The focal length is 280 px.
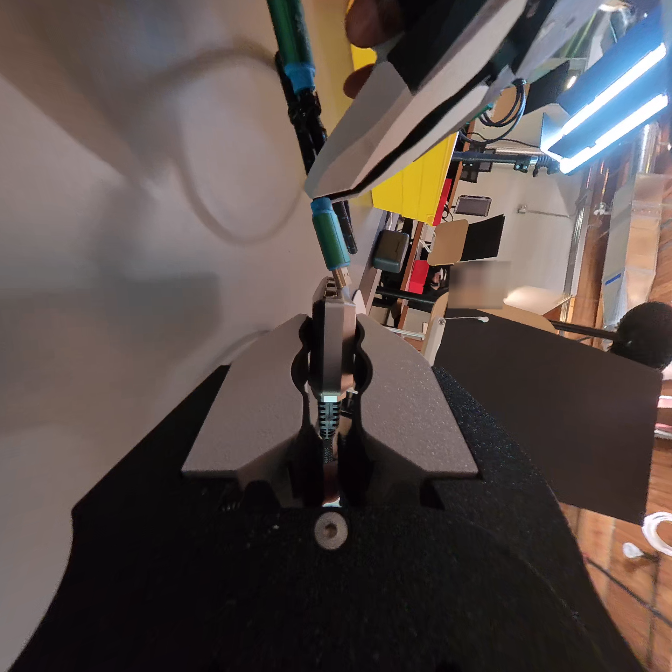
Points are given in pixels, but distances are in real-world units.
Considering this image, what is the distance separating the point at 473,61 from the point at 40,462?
214mm

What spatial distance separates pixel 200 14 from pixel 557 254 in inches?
233.61

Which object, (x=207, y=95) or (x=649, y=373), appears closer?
(x=207, y=95)

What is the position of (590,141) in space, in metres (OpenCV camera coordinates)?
(0.589, -0.449, 0.651)

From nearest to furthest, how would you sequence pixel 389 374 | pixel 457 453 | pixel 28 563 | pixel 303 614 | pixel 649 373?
1. pixel 303 614
2. pixel 457 453
3. pixel 389 374
4. pixel 28 563
5. pixel 649 373

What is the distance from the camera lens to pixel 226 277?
0.179 metres

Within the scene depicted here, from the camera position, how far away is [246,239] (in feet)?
0.615

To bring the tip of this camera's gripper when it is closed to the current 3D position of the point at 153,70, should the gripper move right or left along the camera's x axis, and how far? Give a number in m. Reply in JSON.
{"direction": "left", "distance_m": 0.069}

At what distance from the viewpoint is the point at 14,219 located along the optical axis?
84 mm

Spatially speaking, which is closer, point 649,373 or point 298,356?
point 298,356

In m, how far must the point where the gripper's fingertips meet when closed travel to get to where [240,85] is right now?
0.134

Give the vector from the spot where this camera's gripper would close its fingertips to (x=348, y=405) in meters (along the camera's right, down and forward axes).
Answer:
(0.034, 0.191, 0.595)

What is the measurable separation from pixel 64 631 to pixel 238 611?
0.086 feet

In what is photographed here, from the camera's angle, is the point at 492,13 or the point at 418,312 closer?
the point at 492,13

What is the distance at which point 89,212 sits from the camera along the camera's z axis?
0.101 m

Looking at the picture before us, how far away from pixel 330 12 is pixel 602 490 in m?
0.754

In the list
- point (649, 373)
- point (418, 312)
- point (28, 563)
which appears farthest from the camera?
point (418, 312)

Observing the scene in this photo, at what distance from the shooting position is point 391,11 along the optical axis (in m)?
0.094

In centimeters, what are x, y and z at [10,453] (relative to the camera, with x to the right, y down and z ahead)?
(-11.3, 4.1, 9.7)

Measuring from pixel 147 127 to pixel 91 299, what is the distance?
71 mm

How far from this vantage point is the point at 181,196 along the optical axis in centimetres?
13.4

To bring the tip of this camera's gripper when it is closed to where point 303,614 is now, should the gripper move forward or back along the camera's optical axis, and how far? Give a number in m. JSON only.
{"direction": "back", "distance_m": 0.104}

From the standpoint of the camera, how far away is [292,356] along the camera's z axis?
3.88 inches

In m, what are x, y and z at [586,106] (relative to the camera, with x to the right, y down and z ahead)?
(0.665, -0.607, 0.747)

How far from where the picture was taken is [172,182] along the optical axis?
0.128 m

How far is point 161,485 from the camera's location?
0.198 ft
